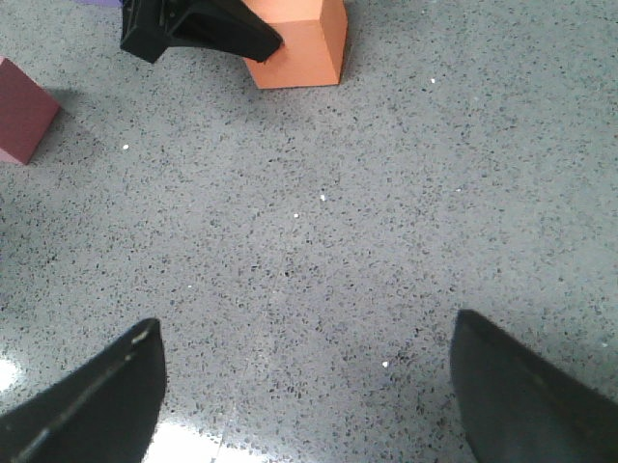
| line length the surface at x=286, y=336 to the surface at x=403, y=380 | 2.7 inches |
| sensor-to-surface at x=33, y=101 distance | 14.8 inches |
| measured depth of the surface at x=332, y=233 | 11.6 inches |
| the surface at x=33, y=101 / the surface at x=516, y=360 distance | 15.8 inches |
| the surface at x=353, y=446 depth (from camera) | 9.6 inches |
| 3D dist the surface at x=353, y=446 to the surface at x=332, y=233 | 4.7 inches |
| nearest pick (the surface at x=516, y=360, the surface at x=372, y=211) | The surface at x=516, y=360 |
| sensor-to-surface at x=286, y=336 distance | 10.8 inches |
